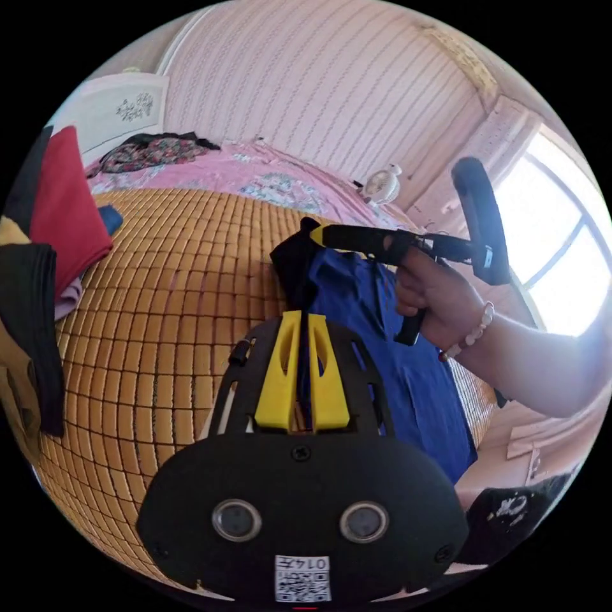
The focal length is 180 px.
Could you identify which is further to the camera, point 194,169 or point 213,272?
point 194,169

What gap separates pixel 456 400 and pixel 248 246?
666 mm

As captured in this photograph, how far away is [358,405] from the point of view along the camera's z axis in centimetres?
6.5

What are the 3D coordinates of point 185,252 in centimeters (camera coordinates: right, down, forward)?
(-22.5, -10.7, 26.8)

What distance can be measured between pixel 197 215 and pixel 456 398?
825 mm

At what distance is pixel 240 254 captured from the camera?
321mm

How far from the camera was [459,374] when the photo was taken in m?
0.452

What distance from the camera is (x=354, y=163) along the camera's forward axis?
4.467 feet

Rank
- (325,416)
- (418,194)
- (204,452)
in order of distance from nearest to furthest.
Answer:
(204,452)
(325,416)
(418,194)

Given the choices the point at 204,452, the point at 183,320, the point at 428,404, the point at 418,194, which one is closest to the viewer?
the point at 204,452

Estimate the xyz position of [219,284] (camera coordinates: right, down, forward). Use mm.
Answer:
(-148, -46, 268)

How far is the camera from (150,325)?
184 mm

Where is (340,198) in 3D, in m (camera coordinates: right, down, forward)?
(0.160, -0.594, 0.818)

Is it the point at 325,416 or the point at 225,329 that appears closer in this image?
the point at 325,416

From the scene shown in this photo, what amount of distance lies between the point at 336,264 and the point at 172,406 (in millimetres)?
411

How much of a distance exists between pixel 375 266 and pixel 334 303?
0.236 meters

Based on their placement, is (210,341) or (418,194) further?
(418,194)

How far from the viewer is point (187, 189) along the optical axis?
1.219 feet

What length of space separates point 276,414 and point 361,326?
31.1cm

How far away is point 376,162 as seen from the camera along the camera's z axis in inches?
53.14

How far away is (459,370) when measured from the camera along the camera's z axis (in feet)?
1.520

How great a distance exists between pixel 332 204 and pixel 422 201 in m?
1.728

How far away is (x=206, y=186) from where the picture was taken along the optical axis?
16.71 inches
